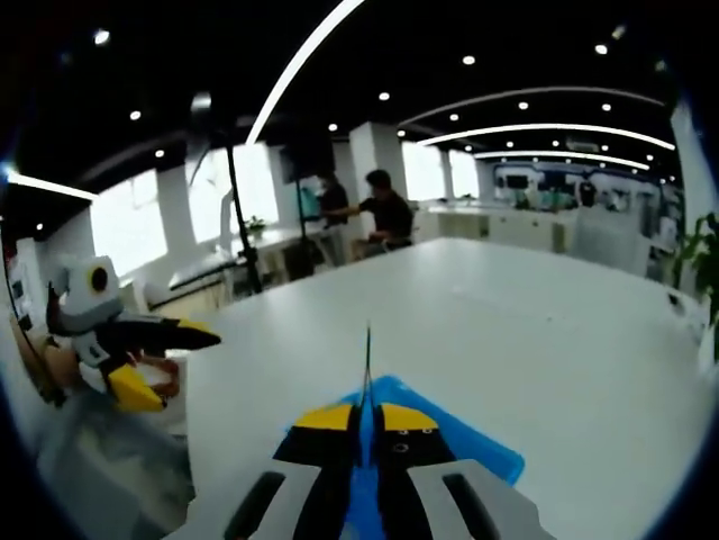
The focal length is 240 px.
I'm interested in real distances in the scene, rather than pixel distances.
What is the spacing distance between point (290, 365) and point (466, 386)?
0.870ft

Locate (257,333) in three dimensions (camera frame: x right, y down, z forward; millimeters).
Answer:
(-224, 99, 464)

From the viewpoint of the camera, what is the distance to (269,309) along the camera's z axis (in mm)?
576

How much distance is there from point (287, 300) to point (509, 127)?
5027 mm

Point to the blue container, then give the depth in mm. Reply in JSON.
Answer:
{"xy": [483, 453], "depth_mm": 141}

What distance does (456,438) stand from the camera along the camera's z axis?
0.166 metres

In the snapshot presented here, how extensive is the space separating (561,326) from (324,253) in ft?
6.977

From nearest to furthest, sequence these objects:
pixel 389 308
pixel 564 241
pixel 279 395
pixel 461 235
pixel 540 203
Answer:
pixel 279 395
pixel 389 308
pixel 564 241
pixel 461 235
pixel 540 203

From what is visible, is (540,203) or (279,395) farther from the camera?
(540,203)

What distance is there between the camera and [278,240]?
6.911ft

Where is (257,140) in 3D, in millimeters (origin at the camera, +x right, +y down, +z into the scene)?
(-1804, -2510, 3208)

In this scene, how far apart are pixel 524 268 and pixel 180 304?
4177mm

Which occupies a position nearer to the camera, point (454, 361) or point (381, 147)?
point (454, 361)

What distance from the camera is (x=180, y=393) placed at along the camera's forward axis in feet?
0.925

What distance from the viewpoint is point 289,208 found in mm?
3870

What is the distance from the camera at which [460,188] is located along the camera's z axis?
5487 mm

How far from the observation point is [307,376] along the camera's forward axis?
327mm

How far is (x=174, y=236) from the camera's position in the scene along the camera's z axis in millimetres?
2904

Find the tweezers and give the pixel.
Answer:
(367, 365)
